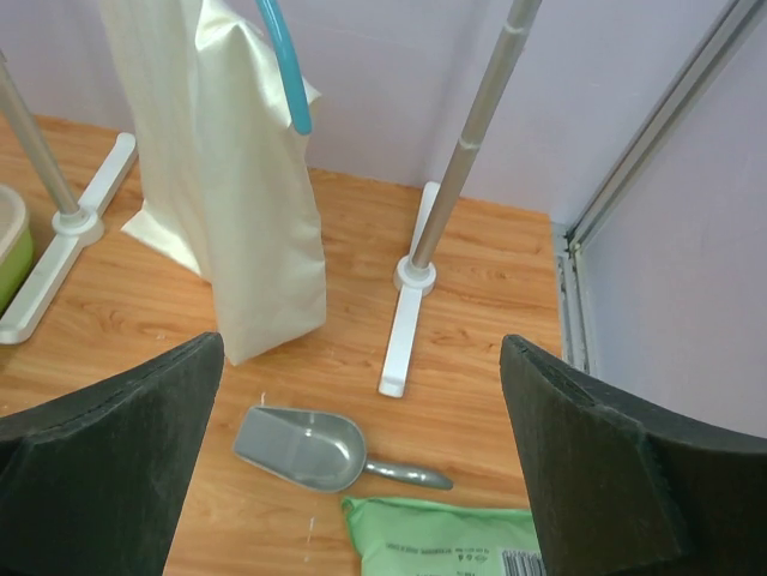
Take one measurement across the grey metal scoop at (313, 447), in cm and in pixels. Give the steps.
Actual span ≈ 21.4 cm
Opposite edges: (242, 424), (433, 488)
Apparent span = sqrt((433 - 242)^2 + (488 - 424)^2) = 201 px
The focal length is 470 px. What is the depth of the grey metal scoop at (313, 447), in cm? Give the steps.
Depth = focal length * actual span / apparent span = 470 * 21.4 / 201 = 50.0 cm
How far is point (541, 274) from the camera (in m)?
0.72
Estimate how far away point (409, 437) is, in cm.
54.7
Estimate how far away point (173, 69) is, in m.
0.38
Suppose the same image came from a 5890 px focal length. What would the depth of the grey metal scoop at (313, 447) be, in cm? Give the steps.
Depth = focal length * actual span / apparent span = 5890 * 21.4 / 201 = 627.1 cm
